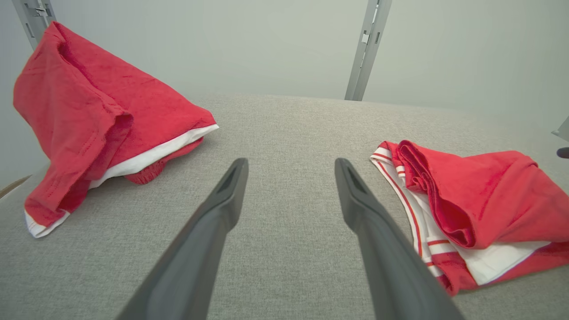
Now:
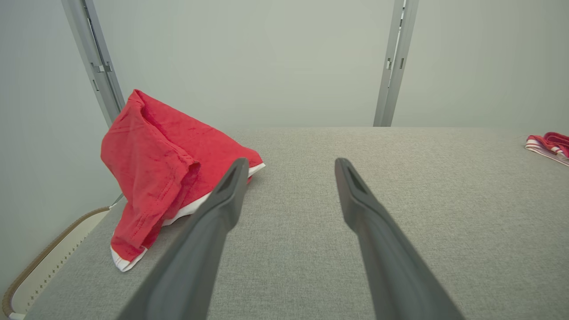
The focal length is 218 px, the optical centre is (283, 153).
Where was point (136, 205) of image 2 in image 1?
[53, 162]
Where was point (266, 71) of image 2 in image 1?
[234, 31]
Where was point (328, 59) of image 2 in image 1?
[302, 25]
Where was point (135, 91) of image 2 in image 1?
[53, 24]
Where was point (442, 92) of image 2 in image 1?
[413, 72]
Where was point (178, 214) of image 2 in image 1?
[107, 175]
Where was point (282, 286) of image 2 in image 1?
[224, 255]
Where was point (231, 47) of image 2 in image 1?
out of view
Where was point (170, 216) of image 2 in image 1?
[96, 176]
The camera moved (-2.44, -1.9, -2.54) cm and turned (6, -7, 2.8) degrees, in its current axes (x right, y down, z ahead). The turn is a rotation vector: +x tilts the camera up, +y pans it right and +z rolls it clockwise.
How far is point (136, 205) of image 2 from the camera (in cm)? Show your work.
In image 1: (53, 162)
Lens distortion: too large to triangulate
Depth by eye ≈ 23.9 cm
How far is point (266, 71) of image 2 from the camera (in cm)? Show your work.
In image 1: (234, 31)
Lens distortion: small
With the camera's turn undone = (234, 31) rotated by (-6, 7, -2.8) degrees = (258, 63)
Disparity in x = 258 - 266 = -8 px, too small to triangulate
Depth by eye ≈ 76.7 cm
